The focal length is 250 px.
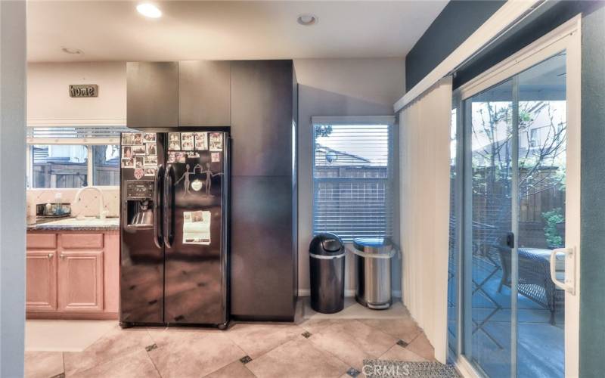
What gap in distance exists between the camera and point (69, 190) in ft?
10.4

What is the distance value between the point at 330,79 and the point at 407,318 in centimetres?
279

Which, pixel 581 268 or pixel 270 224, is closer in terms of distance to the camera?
pixel 581 268

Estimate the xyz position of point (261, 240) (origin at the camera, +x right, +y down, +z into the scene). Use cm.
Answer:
(-40, 50, 247)

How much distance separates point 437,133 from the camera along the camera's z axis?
2.03 metres

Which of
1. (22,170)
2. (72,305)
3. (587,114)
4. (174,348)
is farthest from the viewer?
(72,305)

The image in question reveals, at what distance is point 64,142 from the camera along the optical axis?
10.4 ft

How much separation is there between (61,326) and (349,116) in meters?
3.68

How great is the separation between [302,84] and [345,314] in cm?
267

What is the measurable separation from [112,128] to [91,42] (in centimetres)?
95

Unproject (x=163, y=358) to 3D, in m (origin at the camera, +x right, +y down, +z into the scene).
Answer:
(-1.10, 1.34, 2.01)

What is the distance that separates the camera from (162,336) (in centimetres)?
230

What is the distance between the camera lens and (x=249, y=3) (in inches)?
81.4

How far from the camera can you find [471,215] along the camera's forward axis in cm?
200

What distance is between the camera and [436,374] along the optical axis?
186 centimetres

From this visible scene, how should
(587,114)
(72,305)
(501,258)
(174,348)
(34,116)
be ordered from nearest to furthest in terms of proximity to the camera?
(587,114), (501,258), (174,348), (72,305), (34,116)

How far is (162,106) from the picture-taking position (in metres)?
2.52

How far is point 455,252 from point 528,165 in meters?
0.86

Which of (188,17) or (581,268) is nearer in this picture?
(581,268)

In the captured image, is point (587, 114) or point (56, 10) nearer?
point (587, 114)

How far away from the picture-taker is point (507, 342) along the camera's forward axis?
1.75m

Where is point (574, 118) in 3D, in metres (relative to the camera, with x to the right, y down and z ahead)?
(1.21, -0.32, 1.13)

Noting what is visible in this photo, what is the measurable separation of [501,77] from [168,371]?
3.04 meters
